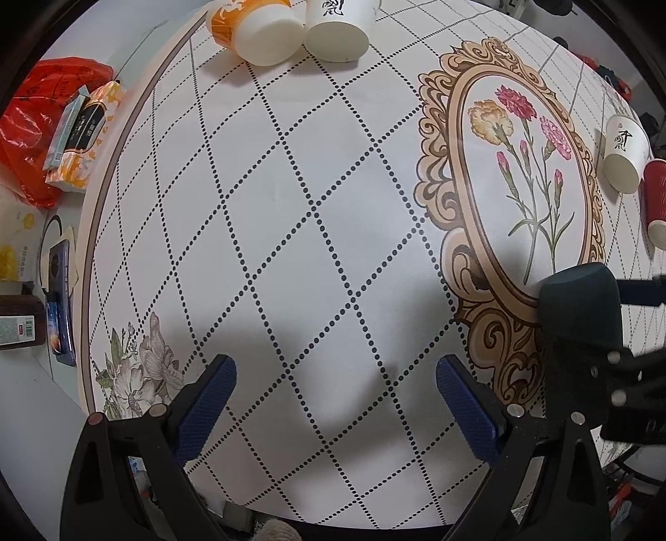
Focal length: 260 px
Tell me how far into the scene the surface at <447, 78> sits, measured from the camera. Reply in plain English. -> The depth is 24.8 cm.
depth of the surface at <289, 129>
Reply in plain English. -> 25.8 cm or so.
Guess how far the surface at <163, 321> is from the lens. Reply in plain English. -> Looks like 26.0 cm.
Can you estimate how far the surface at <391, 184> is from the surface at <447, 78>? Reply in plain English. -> They're about 21.0 cm apart.
